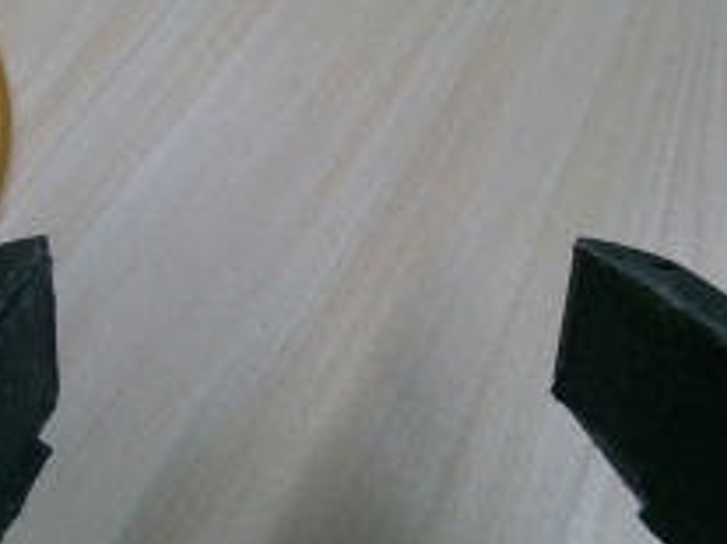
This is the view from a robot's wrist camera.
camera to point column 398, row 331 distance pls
Estimated at 15.4 centimeters.
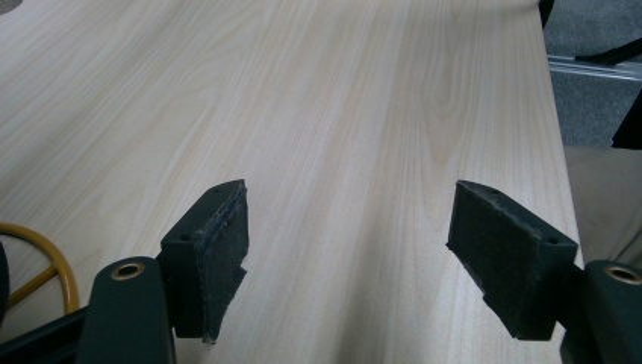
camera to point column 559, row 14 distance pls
Estimated at 136.8 centimeters.
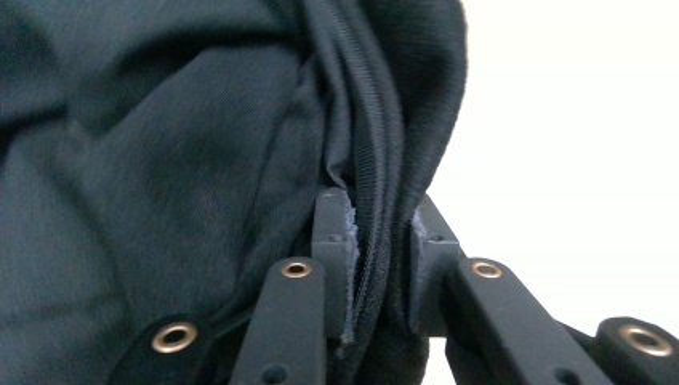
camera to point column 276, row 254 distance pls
Estimated at 9.4 centimeters.
